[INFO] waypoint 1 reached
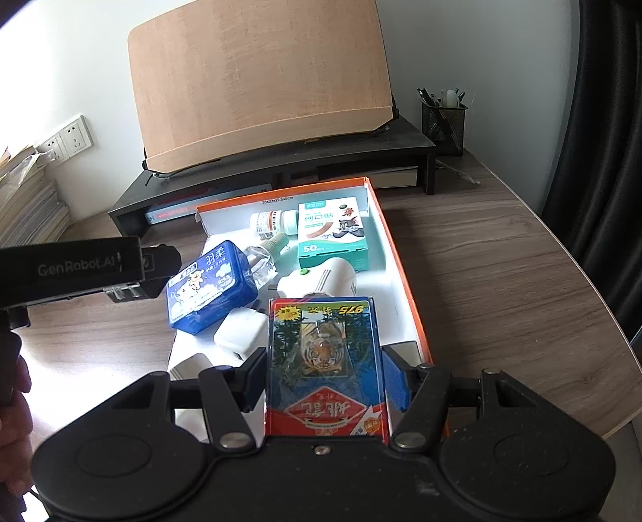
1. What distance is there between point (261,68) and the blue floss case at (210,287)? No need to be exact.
Approx. 0.32 meters.
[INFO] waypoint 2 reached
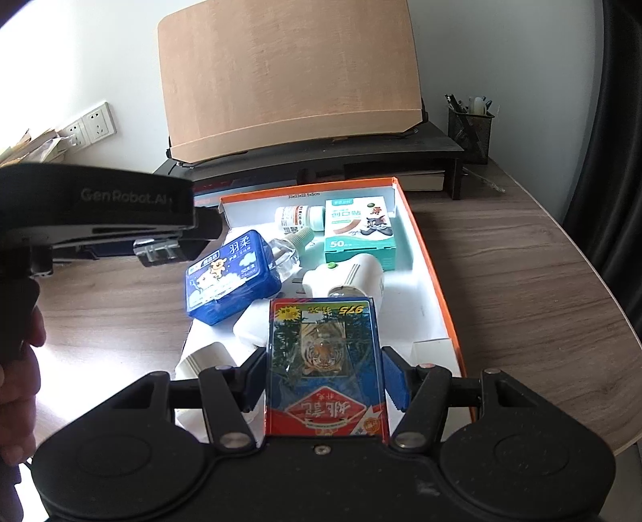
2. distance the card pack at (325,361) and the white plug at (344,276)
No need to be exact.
Approx. 0.11 meters.
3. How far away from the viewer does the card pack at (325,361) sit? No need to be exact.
Approx. 0.13 meters.
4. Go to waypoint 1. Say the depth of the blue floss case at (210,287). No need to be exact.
Approx. 0.26 meters.
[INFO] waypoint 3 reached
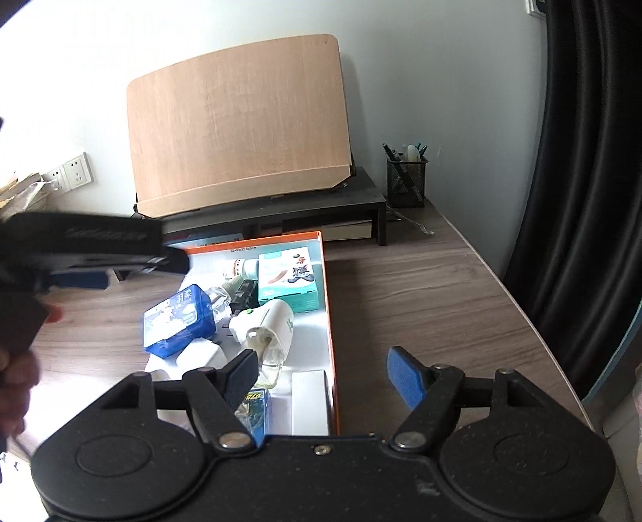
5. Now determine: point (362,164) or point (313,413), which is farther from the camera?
Point (362,164).
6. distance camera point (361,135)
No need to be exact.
Approx. 0.58 meters.
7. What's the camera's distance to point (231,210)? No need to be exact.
Approx. 0.47 meters.
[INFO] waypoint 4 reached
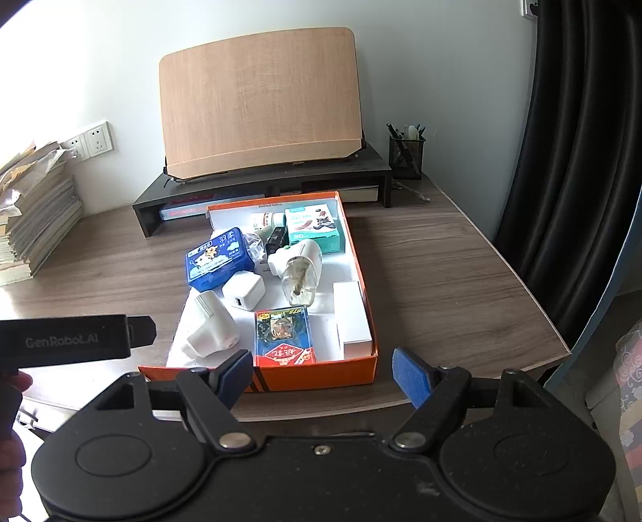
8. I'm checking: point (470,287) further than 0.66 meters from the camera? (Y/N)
N.
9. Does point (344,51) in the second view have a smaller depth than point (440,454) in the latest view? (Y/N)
N.
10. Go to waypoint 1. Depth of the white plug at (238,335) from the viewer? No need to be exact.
Approx. 0.24 meters.
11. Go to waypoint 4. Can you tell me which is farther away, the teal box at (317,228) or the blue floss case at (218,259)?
The teal box.
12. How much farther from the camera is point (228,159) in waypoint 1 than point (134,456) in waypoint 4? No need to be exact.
0.38 meters.
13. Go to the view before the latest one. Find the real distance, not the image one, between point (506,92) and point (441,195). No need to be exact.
Approx. 0.32 meters.
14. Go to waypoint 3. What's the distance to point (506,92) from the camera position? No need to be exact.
Approx. 0.52 meters.
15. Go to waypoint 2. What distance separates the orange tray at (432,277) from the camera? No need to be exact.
Approx. 0.22 meters.
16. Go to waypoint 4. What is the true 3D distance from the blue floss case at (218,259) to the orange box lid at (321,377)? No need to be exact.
Approx. 0.21 meters.
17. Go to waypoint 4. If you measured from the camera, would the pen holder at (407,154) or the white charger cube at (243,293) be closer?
The white charger cube.
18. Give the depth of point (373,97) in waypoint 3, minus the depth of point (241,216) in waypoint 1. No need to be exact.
0.15 meters.
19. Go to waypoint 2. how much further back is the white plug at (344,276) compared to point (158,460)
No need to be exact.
Approx. 0.18 meters.
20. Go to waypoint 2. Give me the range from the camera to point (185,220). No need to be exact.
Approx. 0.10 meters.
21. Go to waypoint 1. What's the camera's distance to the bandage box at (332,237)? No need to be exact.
Approx. 0.31 meters.
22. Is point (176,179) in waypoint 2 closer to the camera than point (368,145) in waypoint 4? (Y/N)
Y.
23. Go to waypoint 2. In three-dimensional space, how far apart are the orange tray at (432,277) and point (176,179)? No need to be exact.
Approx. 0.19 meters.
